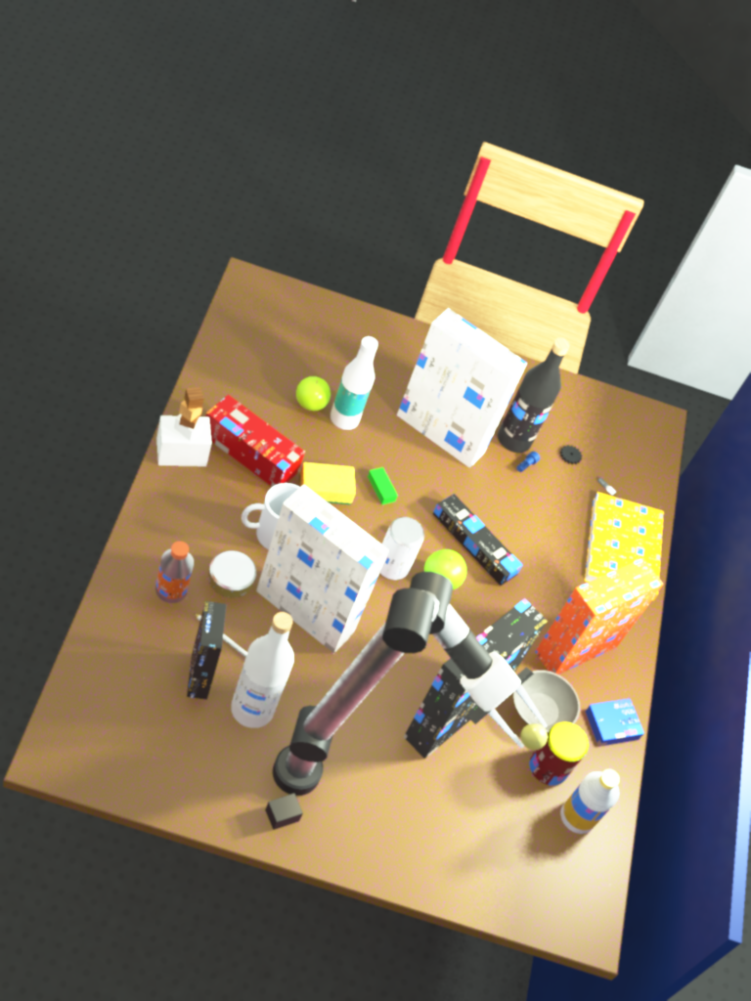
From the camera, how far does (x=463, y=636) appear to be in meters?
2.102

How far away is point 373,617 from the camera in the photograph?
104.87 inches

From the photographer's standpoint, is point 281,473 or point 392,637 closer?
point 392,637

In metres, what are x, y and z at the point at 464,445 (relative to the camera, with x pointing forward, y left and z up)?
(2.891, -0.180, 0.111)

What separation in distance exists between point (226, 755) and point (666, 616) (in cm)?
109.6

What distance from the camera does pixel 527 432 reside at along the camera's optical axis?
2.923 meters

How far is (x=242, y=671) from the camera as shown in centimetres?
238.3

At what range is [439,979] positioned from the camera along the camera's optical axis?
124.38 inches

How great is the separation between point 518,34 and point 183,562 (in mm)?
3424

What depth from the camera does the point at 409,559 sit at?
8.759 feet

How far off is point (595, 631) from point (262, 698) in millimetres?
620

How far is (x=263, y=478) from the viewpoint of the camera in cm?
278.2

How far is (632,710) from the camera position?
2642 mm

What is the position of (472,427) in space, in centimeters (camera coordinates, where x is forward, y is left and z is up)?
(284.6, -19.3, 14.4)

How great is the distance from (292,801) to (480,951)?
41.42 inches

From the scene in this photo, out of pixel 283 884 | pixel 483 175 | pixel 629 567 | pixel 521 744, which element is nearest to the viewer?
pixel 521 744

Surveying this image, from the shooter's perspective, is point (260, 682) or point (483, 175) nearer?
point (260, 682)

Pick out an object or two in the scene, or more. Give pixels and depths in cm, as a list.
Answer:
- gear (570,455): 299.8 cm
- block (382,486): 281.9 cm
